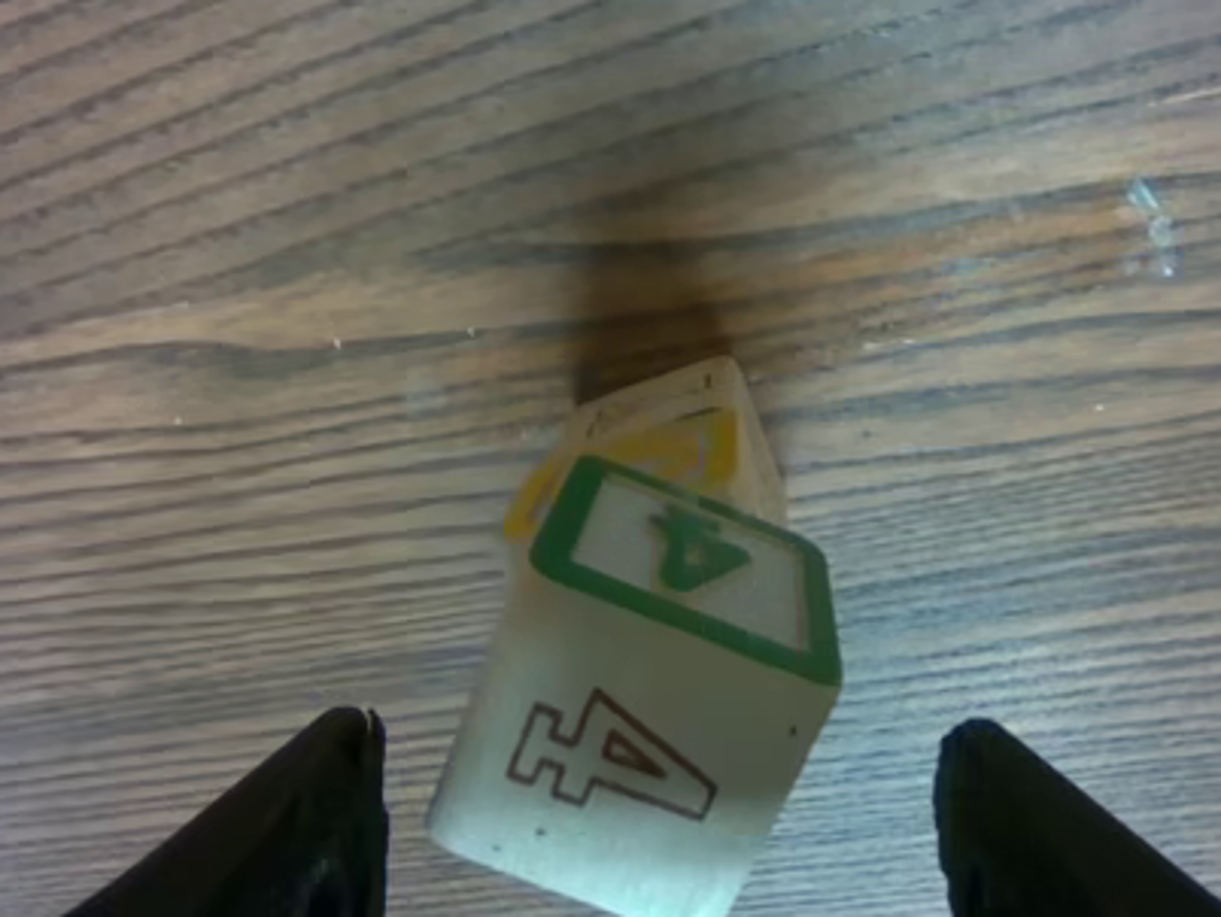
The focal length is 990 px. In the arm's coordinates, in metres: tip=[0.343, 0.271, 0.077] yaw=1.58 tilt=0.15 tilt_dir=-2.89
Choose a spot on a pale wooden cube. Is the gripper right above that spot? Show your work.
Pale wooden cube: pixel (660, 678)
Going straight down, the gripper lands at: (688, 767)
Gap right in the picture ≈ -0.002 m
Gap up in the picture ≈ 0.015 m
Picture right, in the arm's axes = (cos(yaw), sin(yaw)) = (cos(1.58), sin(1.58)) = (-0.009, 1.000)
Picture up, in the arm's axes = (-sin(yaw), cos(yaw)) = (-1.000, -0.009)
Move = gap right × picture right + gap up × picture up = -0.002 × (-0.009, 1.000) + 0.015 × (-1.000, -0.009) = (-0.015, -0.002) m
New position = tip + move = (0.343, 0.271) + (-0.015, -0.002) = (0.328, 0.269) m
Distance to move = √((-0.015)² + (-0.002)²) = 0.015 m
Lined up (within 0.02 m)? 0.015 < 0.02, so yes
